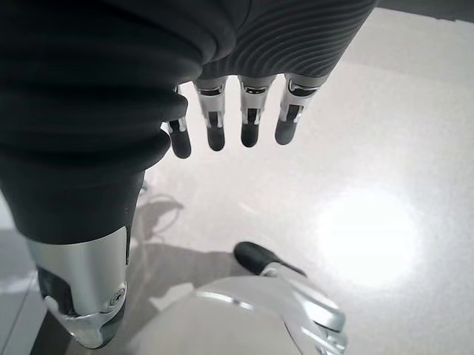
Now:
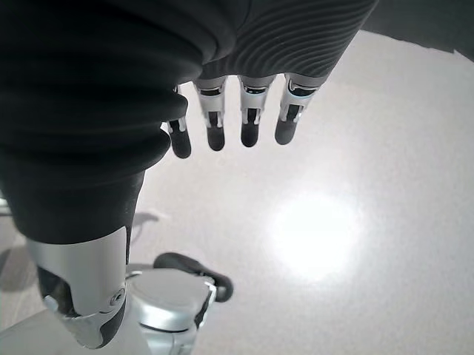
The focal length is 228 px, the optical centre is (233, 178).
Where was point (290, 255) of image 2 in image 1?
[368, 257]
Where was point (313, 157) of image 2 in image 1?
[402, 159]
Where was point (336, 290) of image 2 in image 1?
[417, 299]
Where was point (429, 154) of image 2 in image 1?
out of view
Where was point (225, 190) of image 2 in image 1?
[302, 186]
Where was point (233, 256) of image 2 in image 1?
[307, 251]
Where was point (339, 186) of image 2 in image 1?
[430, 192]
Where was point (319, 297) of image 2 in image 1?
[397, 303]
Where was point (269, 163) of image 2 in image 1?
[350, 162]
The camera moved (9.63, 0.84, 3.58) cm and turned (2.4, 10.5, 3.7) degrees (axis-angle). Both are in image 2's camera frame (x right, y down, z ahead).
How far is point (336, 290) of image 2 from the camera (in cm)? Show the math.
Match in image 1: (417, 299)
Lens distortion: small
With the camera's turn undone = (417, 299) rotated by (-2.4, -10.5, -3.7) degrees = (366, 286)
Disparity in x = 366 - 336 = 30 px
Pixels from centre = 366 - 233 = 133 px
Depth = (focal length * move right - pixels from centre * move ahead) / disparity = (228 * 9.63 - 133 * 3.58) / 30 = (2195.64 - 476.14) / 30 = 1719.5 / 30 = 57.3 cm
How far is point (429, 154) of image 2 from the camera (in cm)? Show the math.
Match in image 1: out of view, so can't triangulate
Estimated depth: about 60.5 cm
